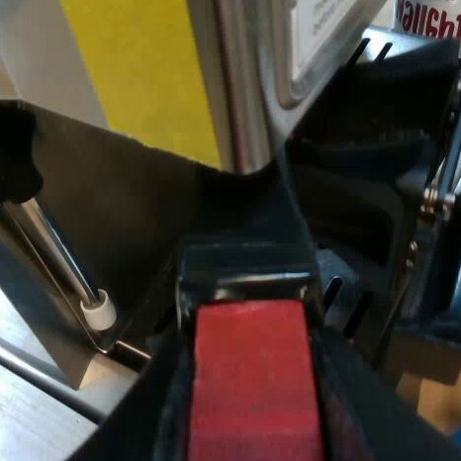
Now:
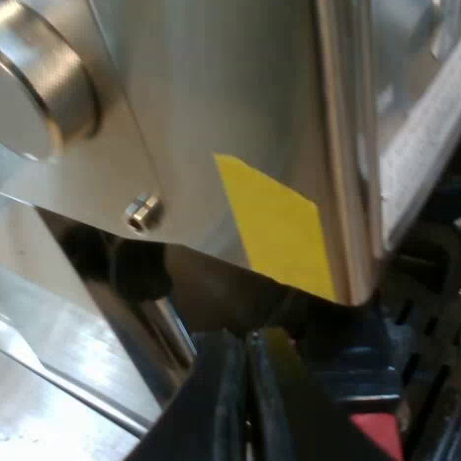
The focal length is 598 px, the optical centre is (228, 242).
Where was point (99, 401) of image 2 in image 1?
out of view
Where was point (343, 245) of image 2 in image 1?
[229, 70]
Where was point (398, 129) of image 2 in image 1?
out of view
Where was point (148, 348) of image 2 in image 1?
[22, 269]
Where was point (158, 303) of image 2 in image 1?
[27, 210]
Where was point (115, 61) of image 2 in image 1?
out of view
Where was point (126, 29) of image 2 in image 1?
out of view
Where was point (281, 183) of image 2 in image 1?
out of view
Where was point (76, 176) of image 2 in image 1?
out of view
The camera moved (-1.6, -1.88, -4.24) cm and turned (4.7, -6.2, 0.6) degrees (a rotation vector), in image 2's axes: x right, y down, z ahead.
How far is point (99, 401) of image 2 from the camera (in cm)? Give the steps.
Match in image 1: out of view, so can't triangulate
Depth ≈ 35.1 cm
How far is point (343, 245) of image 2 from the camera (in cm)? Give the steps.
Match in image 1: (229, 70)
Lens distortion: small
With the camera's turn undone = (229, 70) rotated by (-4.7, 6.2, -0.6) degrees = (292, 121)
Disparity in y = 121 − 245 = -124 px
Pixels from centre = 121 − 242 = -121 px
Depth = (focal length × move down − pixels from centre × move ahead) / disparity = (598 × (-1.88) − (-121) × (-4.24)) / (-124) = (-1124.24 − 513.04) / (-124) = -1637.28 / (-124) = 13.2 cm
